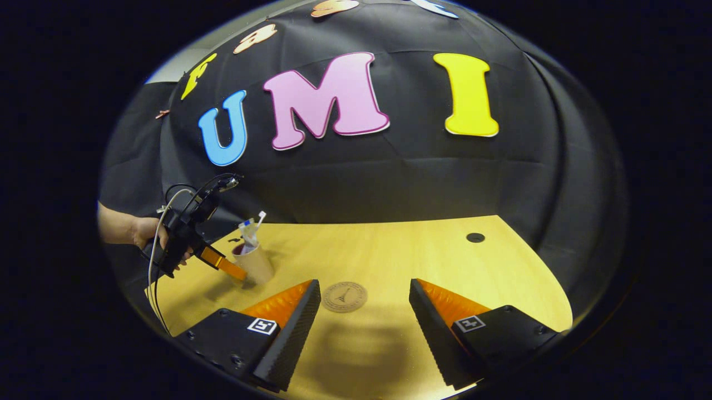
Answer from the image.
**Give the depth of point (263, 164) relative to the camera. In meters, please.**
The z-distance from the camera to point (263, 164) is 0.562 m.

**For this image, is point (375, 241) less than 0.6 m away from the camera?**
yes

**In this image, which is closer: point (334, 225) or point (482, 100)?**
Between point (334, 225) and point (482, 100), the one closer to the camera is point (482, 100).

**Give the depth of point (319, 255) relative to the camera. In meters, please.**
Point (319, 255) is at a depth of 0.432 m.

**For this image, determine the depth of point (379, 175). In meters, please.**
From the lens, point (379, 175) is about 0.493 m away.

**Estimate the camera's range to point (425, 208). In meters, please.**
By my estimate, point (425, 208) is 0.510 m from the camera.

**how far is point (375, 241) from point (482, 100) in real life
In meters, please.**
Measured point to point, point (482, 100) and point (375, 241) are 0.538 m apart.

